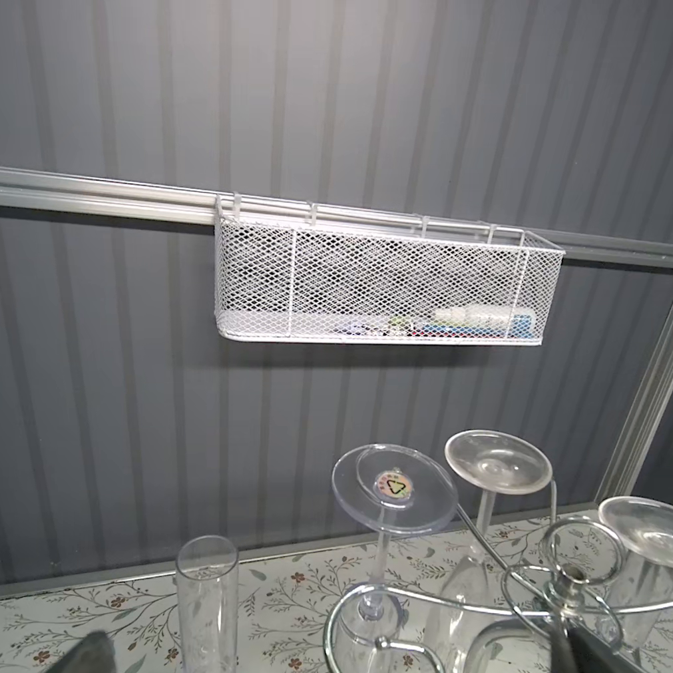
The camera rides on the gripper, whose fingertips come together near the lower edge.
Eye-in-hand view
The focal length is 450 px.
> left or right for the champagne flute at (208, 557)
left
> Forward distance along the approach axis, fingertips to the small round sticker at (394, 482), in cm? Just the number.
14.7
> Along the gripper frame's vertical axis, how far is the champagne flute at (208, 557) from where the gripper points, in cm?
down 16.6
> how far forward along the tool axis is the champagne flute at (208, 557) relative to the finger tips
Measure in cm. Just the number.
19.4
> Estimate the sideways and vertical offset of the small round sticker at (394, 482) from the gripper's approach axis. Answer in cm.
right 3.7 / down 6.8
